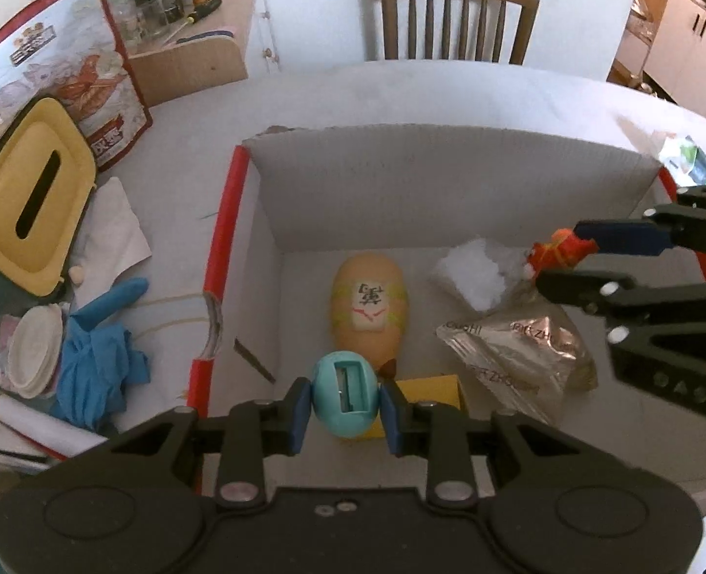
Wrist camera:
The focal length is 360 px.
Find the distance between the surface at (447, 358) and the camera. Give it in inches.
8.3 inches
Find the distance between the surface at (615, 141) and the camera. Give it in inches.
12.4 inches
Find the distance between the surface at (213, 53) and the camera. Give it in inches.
13.9 inches
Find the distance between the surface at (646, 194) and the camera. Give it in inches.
7.1 inches
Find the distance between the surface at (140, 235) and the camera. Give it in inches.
10.4 inches
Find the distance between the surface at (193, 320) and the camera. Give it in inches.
9.2 inches
